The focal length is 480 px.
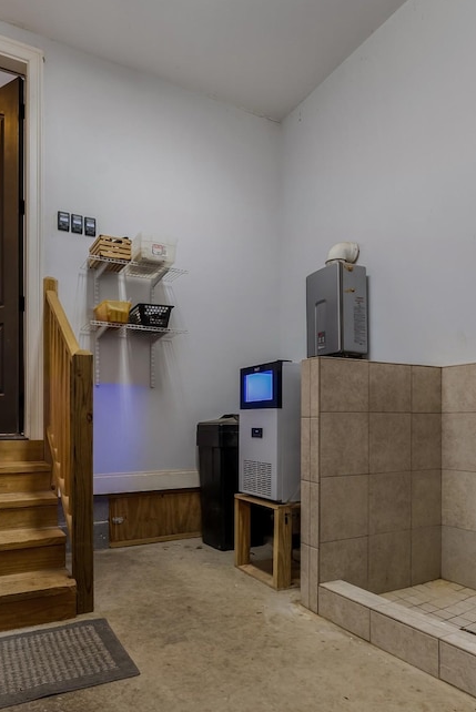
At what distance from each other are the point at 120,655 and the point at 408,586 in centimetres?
154

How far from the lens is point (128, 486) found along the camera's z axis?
10.2ft

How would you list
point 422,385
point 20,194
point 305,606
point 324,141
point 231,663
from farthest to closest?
point 324,141 → point 20,194 → point 422,385 → point 305,606 → point 231,663

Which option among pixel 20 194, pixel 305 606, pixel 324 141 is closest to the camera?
pixel 305 606

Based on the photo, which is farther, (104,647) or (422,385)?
(422,385)

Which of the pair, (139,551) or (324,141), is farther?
(324,141)

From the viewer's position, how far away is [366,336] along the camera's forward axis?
320 cm

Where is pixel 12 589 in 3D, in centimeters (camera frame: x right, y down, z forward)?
(-95, 99, 183)

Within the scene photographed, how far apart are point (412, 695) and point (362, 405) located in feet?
4.08

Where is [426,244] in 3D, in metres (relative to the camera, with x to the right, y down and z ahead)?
(1.06, -0.61, 2.90)

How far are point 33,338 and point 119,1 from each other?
208cm

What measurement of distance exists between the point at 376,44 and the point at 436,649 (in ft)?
11.4

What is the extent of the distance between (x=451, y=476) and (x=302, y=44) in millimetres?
2967

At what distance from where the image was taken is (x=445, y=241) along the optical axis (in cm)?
280

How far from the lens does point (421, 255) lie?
2930 millimetres

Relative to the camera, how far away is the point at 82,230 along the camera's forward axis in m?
3.25

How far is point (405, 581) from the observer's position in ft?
7.85

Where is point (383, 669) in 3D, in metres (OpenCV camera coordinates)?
(0.52, 1.13, 1.62)

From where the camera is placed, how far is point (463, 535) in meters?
2.46

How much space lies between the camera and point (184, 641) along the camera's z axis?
5.81 ft

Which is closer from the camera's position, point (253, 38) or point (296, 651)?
point (296, 651)

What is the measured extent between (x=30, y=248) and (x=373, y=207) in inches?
87.1

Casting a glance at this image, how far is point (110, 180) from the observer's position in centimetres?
343
